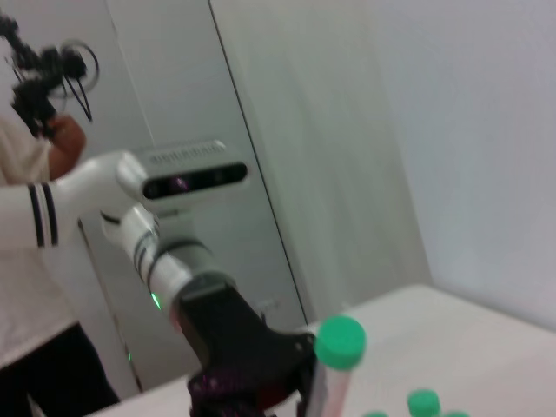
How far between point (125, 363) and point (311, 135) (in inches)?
48.30

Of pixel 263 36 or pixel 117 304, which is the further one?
pixel 117 304

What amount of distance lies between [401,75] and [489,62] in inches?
7.40

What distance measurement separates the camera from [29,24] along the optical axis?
1723 millimetres

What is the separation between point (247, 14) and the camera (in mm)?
1463

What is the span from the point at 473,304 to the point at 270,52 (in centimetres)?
88.3

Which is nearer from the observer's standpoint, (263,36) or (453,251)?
(453,251)

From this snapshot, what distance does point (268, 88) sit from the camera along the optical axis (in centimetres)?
151.9

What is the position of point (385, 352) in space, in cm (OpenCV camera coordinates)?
(14.0, 19.6, 72.9)

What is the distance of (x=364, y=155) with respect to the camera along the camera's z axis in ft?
3.608

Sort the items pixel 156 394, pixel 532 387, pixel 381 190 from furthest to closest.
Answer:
1. pixel 381 190
2. pixel 156 394
3. pixel 532 387

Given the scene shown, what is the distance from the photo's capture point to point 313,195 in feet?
4.835

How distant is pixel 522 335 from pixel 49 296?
1096mm

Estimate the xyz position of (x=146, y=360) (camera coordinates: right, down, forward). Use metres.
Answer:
(-0.516, 0.565, 1.990)

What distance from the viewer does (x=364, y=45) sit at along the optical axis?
94.9 cm

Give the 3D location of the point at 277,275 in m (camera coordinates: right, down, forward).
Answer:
(-0.024, 0.256, 2.041)

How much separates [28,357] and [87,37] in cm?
103.1

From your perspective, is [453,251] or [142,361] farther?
[142,361]

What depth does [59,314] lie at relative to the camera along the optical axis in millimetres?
1332

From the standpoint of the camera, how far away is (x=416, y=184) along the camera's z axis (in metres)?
0.857

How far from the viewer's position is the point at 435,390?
0.609m

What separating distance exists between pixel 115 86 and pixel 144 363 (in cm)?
101.8

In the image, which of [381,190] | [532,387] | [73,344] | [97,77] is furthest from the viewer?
[97,77]
